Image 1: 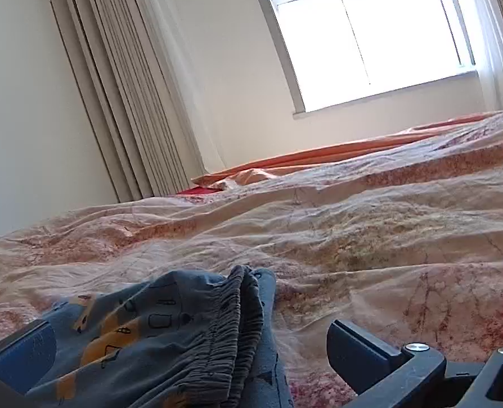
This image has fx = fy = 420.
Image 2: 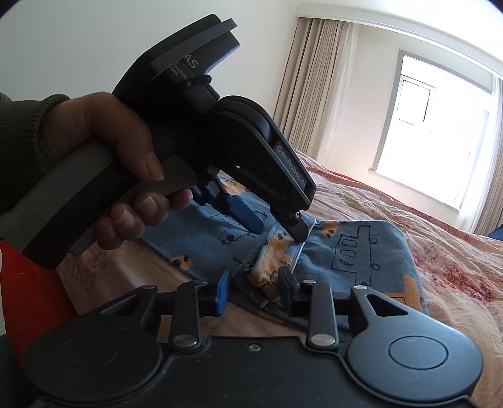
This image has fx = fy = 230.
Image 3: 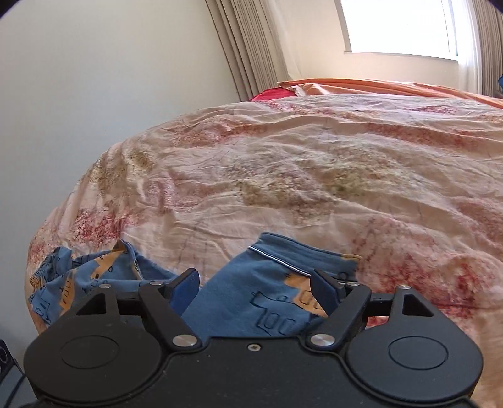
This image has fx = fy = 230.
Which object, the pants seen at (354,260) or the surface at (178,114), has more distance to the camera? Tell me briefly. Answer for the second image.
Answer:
Looks like the pants seen at (354,260).
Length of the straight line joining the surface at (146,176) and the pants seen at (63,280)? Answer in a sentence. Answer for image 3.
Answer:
The distance is about 0.30 m.
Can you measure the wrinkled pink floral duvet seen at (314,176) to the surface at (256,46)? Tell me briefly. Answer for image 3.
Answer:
Estimated: 2.42 m.
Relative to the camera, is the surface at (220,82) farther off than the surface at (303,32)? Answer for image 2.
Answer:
No.
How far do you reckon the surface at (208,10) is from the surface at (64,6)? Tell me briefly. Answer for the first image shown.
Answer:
Estimated: 1.02 m.
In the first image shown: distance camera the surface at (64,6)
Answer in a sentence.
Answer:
The camera is 2.50 m from the surface at (64,6).
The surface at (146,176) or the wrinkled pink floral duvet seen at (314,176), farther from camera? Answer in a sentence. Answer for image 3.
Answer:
The surface at (146,176) is farther.
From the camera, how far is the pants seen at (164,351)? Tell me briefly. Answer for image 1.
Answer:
0.21 m.
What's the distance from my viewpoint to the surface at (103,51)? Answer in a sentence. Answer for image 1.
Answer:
The depth is 2.56 m.
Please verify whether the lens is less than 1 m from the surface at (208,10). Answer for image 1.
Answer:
No.
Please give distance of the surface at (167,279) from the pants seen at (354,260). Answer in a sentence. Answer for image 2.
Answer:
It's about 0.15 m.
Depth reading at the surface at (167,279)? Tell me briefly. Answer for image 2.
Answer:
About 0.16 m from the camera.
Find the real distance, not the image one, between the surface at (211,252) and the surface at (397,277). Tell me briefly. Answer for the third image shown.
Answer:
~0.22 m
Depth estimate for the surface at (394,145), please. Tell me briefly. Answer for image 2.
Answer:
Approximately 2.65 m.
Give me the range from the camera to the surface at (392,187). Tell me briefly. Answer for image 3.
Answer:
Roughly 0.27 m.
